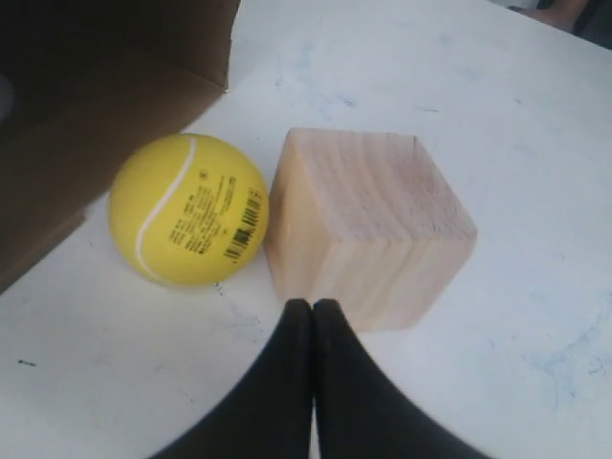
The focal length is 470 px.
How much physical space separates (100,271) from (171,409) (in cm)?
6.5

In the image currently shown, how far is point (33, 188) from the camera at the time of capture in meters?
0.207

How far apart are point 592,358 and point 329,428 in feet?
0.661

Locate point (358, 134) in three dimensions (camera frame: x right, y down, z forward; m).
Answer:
(0.022, -0.031, 0.197)

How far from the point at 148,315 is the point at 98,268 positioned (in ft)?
0.099

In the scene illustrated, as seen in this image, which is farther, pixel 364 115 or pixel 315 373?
pixel 364 115

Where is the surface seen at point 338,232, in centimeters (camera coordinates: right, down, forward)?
(1.1, 0.8, 15.2)

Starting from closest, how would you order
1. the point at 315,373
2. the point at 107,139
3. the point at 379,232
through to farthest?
the point at 315,373
the point at 379,232
the point at 107,139

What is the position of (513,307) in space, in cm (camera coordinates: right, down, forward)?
(10.2, 4.8, 23.0)

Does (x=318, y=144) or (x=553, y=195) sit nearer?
(x=318, y=144)

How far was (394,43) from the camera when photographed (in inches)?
17.75

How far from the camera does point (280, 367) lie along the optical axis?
83 mm

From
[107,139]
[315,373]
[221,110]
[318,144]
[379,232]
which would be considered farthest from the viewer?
[221,110]

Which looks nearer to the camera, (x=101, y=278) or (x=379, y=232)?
(x=379, y=232)

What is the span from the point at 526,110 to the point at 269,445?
0.409m

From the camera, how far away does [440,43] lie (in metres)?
0.478

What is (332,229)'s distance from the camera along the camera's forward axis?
15.3 centimetres

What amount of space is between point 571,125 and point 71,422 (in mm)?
413

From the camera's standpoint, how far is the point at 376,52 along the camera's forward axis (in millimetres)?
425

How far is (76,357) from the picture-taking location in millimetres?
163

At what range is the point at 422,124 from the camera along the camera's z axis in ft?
1.127

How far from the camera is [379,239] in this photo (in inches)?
6.06

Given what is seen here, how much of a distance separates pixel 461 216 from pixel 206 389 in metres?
0.110
